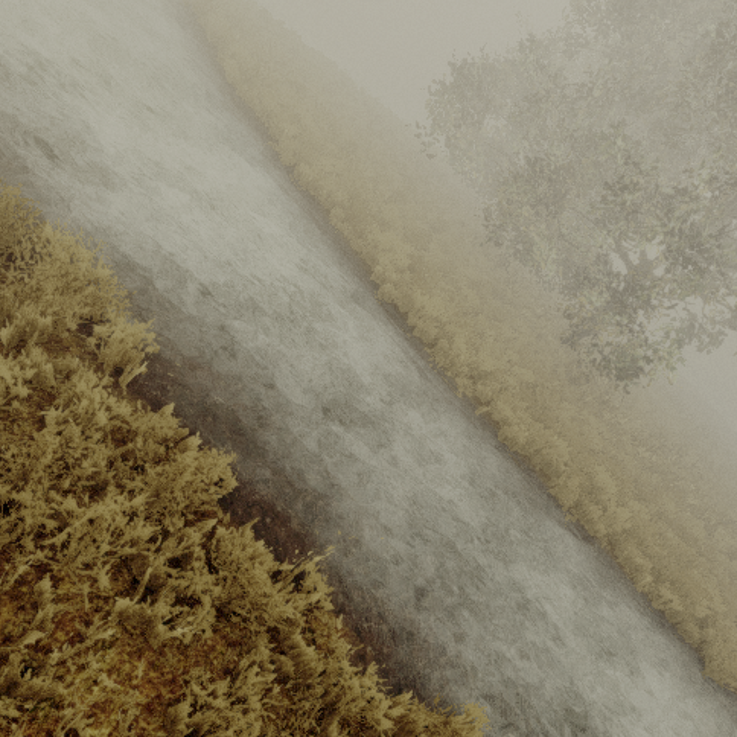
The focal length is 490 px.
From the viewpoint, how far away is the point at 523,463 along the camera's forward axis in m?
9.50

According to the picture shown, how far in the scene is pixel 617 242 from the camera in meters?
15.1

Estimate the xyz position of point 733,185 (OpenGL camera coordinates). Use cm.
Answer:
(725, 365, -1051)

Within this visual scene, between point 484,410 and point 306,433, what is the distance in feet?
15.5

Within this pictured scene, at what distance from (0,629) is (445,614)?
4174 millimetres

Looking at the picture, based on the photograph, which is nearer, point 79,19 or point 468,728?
point 468,728

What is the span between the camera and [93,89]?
807cm

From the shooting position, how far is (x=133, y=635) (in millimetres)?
3015

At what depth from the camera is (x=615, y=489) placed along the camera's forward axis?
10.2 m

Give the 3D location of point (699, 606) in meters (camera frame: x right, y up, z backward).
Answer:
(6.06, -4.40, -9.29)

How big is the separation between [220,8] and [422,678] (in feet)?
66.6

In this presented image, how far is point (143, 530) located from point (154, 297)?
3.24 meters

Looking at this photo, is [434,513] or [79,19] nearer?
[434,513]

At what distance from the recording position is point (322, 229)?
35.0ft

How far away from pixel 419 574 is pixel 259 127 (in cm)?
1153

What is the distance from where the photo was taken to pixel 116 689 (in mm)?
2732

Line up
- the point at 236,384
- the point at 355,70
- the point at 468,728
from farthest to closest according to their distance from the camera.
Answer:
1. the point at 355,70
2. the point at 236,384
3. the point at 468,728

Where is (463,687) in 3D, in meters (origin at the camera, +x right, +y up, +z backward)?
(0.93, -3.15, -4.77)

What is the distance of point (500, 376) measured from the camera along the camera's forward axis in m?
10.9

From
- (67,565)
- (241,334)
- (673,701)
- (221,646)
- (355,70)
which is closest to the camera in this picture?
(67,565)

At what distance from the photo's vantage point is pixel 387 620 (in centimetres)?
464

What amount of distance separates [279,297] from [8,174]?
12.0 ft

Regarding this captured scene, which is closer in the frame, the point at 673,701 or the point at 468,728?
the point at 468,728
